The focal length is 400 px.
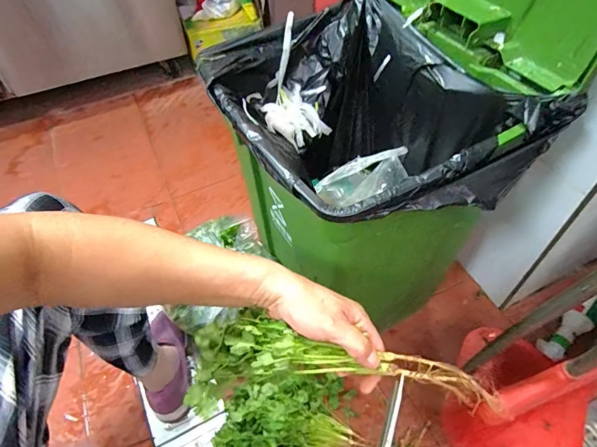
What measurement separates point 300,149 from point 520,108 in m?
0.342

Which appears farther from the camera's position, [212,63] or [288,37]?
[288,37]

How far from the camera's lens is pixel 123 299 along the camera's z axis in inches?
14.01

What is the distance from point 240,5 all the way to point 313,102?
42.89 inches

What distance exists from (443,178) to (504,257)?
0.502 meters

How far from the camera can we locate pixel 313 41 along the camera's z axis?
0.678m

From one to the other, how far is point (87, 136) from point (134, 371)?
1.046 metres

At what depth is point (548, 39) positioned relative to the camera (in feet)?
1.772

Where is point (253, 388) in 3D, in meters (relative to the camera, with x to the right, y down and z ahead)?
(-0.087, 0.318, 0.766)

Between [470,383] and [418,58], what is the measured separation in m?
0.472

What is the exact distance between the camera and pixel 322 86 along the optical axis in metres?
0.683

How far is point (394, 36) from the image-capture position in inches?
24.17

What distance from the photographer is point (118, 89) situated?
5.163ft

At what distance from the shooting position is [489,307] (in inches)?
36.62

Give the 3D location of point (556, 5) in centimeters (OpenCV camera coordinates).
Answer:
(33.2, -28.0, 51.0)

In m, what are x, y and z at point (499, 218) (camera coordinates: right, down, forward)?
(0.399, -0.011, 0.788)

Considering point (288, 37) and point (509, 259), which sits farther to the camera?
point (509, 259)

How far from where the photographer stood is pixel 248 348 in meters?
0.380

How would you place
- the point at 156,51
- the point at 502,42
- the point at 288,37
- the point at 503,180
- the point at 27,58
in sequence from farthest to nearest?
the point at 156,51, the point at 27,58, the point at 288,37, the point at 502,42, the point at 503,180

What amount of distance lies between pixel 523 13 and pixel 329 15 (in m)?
0.290

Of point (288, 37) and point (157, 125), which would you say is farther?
point (157, 125)

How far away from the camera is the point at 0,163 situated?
137.7 cm

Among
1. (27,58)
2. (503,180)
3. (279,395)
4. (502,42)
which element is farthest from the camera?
(27,58)
